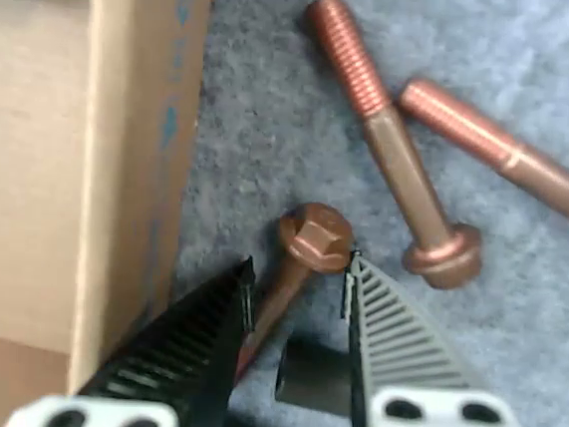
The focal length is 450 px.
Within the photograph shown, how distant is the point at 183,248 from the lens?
13.4 centimetres

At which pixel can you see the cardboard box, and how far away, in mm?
(130, 165), 75 mm

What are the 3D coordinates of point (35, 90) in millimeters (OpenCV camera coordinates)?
(-66, -32, 117)

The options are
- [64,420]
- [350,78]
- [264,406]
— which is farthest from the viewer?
[264,406]

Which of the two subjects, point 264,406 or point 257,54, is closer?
point 257,54

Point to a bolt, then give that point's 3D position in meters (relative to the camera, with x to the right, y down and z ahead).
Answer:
[312,237], at (0.007, 0.006, 0.116)

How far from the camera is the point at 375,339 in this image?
9.4 centimetres

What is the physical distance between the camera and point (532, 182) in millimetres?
107

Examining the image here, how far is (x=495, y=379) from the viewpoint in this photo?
0.463ft

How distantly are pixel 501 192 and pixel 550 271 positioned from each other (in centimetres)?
2.8

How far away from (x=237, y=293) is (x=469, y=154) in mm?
67

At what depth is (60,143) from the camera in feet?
0.402

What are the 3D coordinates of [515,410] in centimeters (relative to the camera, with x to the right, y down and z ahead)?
(7.3, 6.2, 14.5)

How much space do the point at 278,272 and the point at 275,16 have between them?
6.8cm

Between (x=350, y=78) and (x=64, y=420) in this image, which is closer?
(x=64, y=420)

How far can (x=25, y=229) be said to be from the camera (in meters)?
0.134

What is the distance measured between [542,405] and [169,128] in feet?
0.459

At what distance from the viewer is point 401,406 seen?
0.078m

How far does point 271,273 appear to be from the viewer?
0.442 feet
